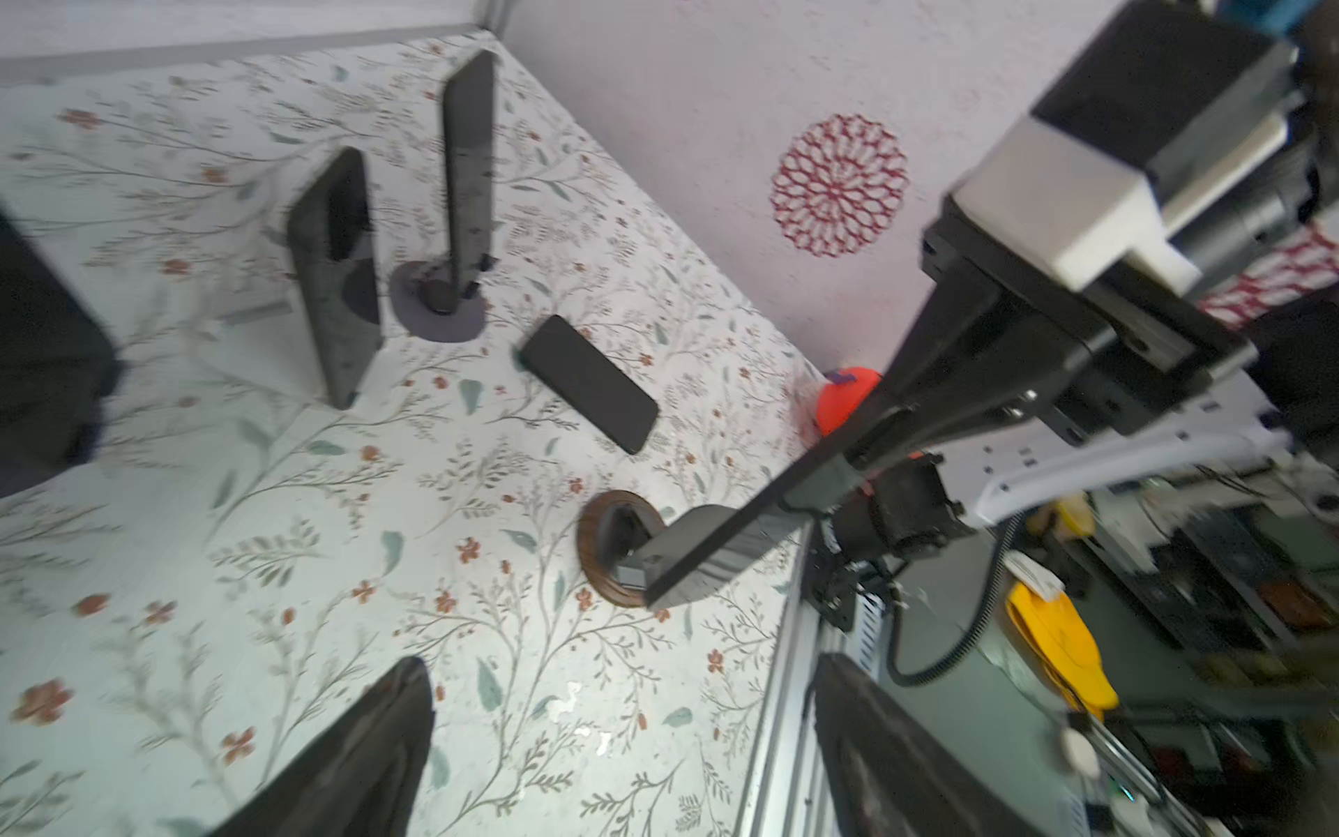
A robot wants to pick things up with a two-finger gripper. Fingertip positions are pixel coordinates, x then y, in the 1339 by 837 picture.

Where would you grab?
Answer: [[288, 295], [377, 194]]

